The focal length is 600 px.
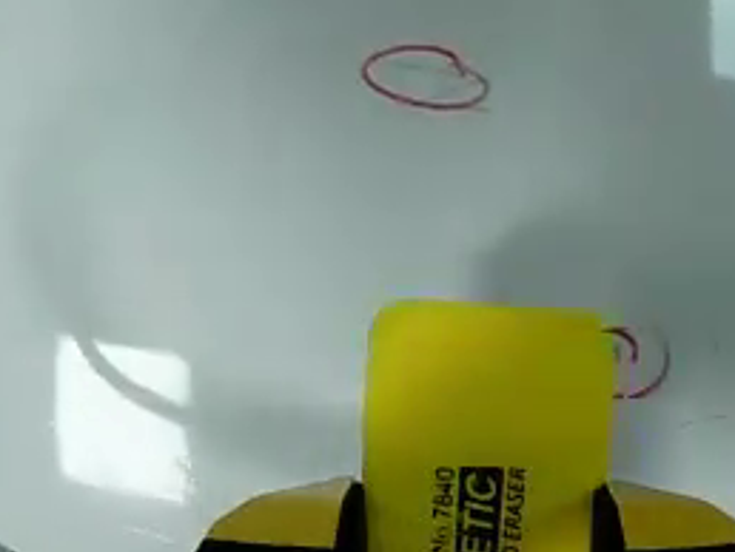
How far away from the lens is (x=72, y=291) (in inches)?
7.66

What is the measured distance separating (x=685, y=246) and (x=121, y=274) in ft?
0.63

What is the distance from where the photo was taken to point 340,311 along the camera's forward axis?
0.19 metres

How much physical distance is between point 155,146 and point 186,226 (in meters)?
0.03

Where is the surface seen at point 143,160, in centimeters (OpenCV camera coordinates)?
(-7.8, -3.7, 19.4)

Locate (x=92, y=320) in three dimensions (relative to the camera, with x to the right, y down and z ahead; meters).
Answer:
(-0.096, 0.016, 0.194)

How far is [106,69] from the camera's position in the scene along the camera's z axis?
195 millimetres

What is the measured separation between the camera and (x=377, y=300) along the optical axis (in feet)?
0.62

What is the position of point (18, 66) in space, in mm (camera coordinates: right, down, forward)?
(-141, -77, 198)

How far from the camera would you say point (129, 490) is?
19.2cm

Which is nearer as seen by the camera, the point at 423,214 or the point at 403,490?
the point at 403,490

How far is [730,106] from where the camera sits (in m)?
0.18

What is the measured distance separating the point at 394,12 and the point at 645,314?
0.435 ft

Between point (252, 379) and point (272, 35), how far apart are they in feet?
0.37

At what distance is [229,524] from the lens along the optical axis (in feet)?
0.29

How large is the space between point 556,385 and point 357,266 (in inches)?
3.87

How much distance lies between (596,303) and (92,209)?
174 mm

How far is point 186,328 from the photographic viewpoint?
192mm

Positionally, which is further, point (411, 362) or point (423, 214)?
point (423, 214)

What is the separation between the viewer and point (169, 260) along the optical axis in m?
0.19
